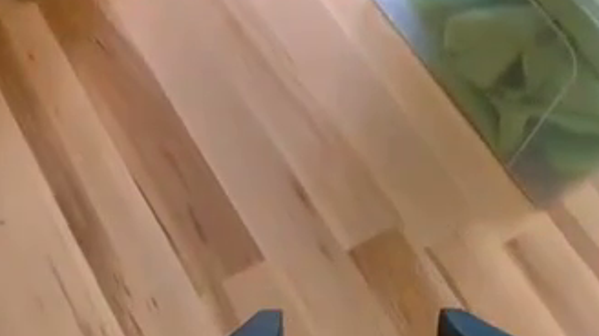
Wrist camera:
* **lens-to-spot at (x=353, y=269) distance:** 347 mm.
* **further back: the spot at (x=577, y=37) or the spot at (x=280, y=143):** The spot at (x=280, y=143).
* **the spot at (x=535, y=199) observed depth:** 388 mm.
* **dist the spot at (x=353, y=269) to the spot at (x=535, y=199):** 136 mm.
